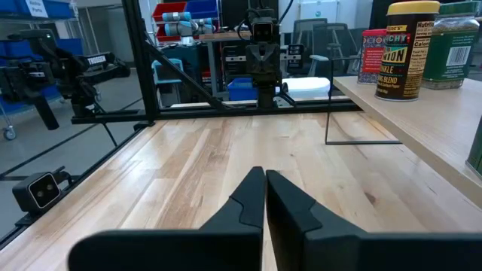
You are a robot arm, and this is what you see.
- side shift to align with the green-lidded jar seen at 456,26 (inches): 10 right
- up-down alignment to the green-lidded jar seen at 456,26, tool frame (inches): 3 up
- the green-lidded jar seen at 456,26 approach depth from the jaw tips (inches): 9
